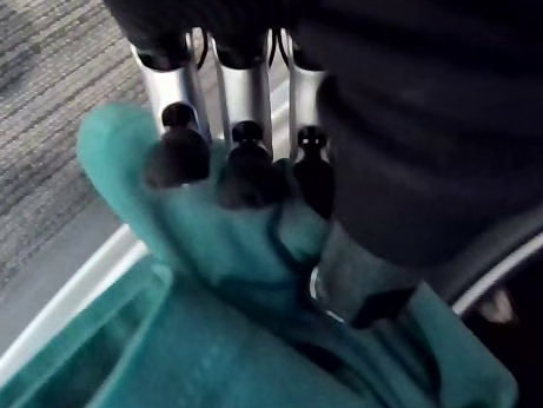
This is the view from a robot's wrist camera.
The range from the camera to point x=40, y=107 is 0.530 m.
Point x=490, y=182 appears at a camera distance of 0.051 m.
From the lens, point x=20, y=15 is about 0.507 m away.
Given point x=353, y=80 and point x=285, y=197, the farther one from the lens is point x=285, y=197.
